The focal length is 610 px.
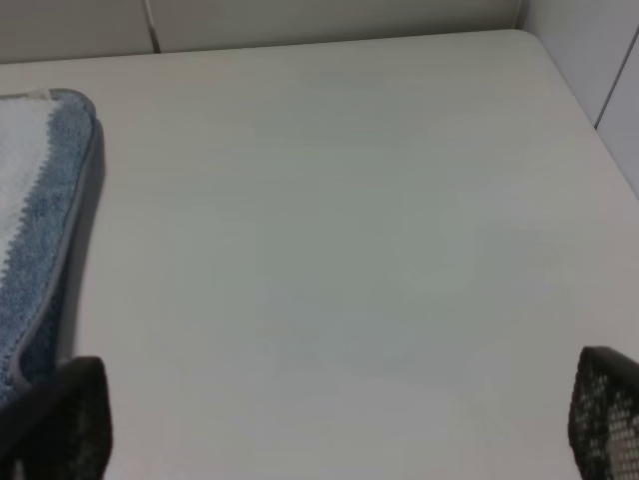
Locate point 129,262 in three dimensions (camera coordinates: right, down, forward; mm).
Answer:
(-147, 16, 466)

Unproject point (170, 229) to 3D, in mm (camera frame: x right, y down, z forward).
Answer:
(-122, -9, 488)

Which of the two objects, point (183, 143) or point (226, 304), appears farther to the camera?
point (183, 143)

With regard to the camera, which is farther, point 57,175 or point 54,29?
point 54,29

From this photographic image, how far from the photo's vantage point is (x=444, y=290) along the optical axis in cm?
45.3

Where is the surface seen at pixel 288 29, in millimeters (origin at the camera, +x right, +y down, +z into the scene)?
(-36, -228, 659)

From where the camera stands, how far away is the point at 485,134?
1.860 ft

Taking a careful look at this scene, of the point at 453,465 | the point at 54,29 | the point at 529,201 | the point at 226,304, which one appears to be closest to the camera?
the point at 453,465

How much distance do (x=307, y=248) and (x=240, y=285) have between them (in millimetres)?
61

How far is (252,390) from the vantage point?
1.313 ft

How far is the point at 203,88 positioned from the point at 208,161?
108mm

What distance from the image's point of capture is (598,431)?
103 mm

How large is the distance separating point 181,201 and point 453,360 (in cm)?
25.4

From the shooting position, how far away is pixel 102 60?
0.637 meters

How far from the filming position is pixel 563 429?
384 mm

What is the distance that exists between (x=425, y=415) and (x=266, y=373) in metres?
0.108

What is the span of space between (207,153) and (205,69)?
5.11 inches

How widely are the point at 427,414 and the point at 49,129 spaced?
0.400 meters

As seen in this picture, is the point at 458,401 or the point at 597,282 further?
the point at 597,282

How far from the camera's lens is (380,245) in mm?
480

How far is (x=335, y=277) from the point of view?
0.459 m

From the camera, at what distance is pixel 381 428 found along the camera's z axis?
0.385m

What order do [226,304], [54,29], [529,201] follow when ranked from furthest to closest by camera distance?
[54,29] > [529,201] > [226,304]
